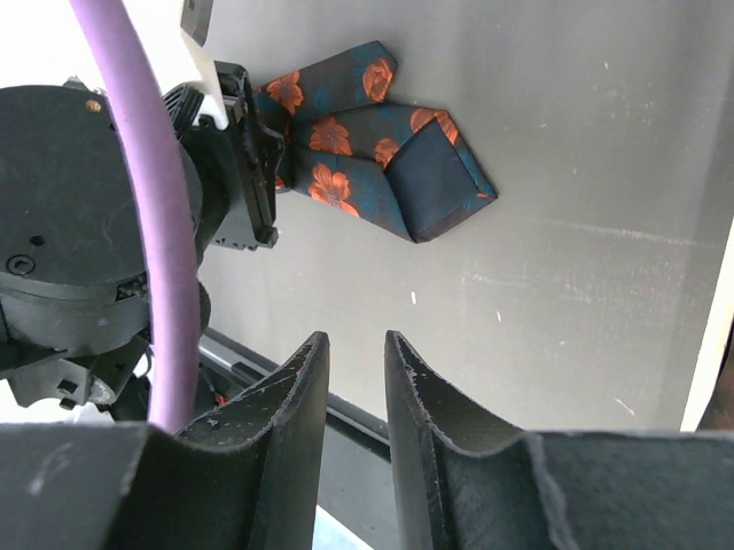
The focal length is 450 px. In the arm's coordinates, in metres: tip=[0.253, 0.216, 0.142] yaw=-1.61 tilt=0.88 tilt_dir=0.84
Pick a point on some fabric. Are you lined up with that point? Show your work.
Fabric: at (396, 165)
Where the gripper would land if lowered vertically: (525, 254)
Error right in the image ~ -0.084 m
Error up in the image ~ 0.040 m
Image right, in the arm's axes = (cos(yaw), sin(yaw)) = (cos(-1.61), sin(-1.61)) = (-0.039, -0.999)
Image up, in the arm's axes = (-sin(yaw), cos(yaw)) = (0.999, -0.039)
Move = error right * image right + error up * image up = -0.084 * (-0.039, -0.999) + 0.040 * (0.999, -0.039) = (0.043, 0.082) m
New position = tip + move = (0.253, 0.216) + (0.043, 0.082) = (0.296, 0.298) m
Distance to move = sqrt(0.043**2 + 0.082**2) = 0.093 m
Lined up (within 0.02 m)? 0.093 >= 0.02, so no
